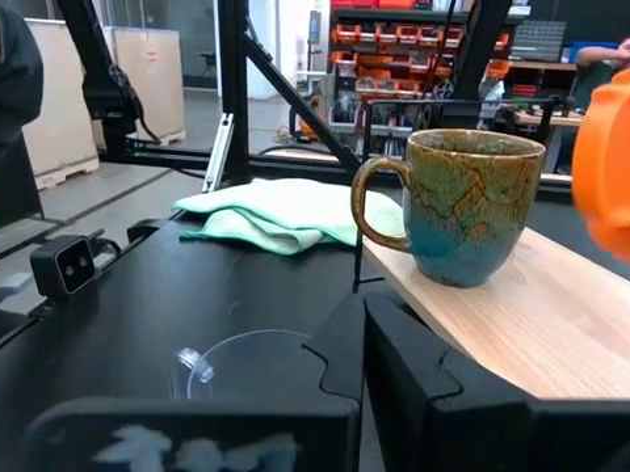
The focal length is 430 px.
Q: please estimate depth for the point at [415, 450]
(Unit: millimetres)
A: approximately 65 mm
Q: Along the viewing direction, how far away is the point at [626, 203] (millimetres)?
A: approximately 184 mm
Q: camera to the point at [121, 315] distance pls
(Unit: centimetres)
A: approximately 37.3 cm
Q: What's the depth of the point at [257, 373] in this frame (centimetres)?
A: approximately 31.5 cm
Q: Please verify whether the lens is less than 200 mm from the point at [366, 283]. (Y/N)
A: N
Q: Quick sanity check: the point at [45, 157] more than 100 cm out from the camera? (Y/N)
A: Y
